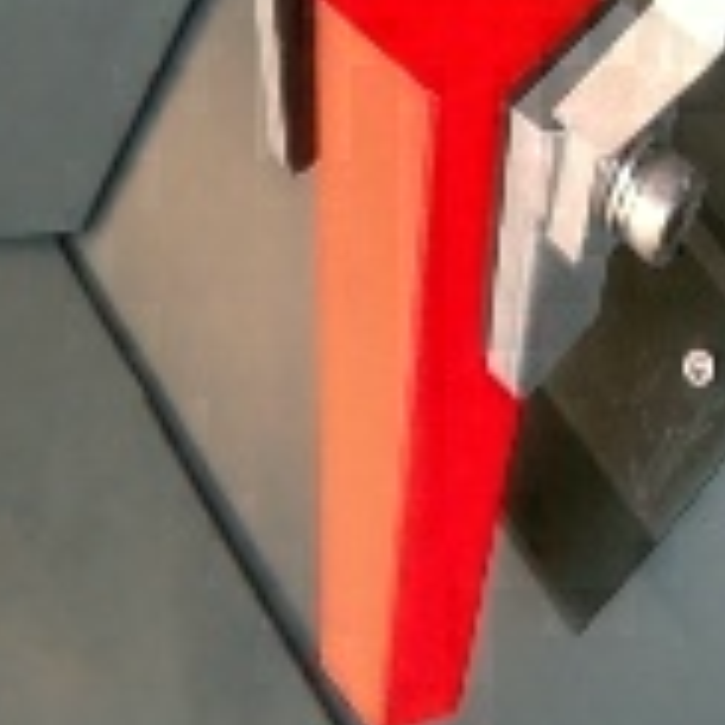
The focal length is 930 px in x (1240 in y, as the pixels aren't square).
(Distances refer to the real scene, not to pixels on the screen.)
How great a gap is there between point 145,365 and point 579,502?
23.3cm

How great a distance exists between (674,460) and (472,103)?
0.235 m

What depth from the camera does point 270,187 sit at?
42.2 centimetres

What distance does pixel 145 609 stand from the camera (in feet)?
1.379

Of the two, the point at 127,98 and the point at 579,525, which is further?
the point at 127,98

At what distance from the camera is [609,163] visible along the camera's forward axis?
10.5cm

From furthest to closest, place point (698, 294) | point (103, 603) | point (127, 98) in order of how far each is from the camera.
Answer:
point (127, 98) → point (103, 603) → point (698, 294)

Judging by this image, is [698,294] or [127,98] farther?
[127,98]

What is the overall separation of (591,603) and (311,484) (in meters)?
0.143

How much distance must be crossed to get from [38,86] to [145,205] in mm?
64

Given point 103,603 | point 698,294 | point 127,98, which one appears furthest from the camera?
point 127,98

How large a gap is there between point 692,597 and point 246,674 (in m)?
0.193

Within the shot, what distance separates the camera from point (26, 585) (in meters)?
0.422

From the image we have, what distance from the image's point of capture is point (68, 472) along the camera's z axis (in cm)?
44.3

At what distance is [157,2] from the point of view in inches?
17.06

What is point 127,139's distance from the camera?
0.467 m

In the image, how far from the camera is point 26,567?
425 millimetres

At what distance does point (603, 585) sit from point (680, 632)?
0.122 ft

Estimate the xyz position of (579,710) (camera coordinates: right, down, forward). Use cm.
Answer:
(8.4, 10.1, 35.4)

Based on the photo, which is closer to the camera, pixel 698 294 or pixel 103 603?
pixel 698 294

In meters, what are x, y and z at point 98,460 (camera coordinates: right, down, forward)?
(-0.127, 0.035, 0.446)

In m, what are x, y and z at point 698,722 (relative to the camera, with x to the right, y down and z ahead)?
(0.122, 0.098, 0.331)

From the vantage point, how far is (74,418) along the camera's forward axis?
17.86 inches
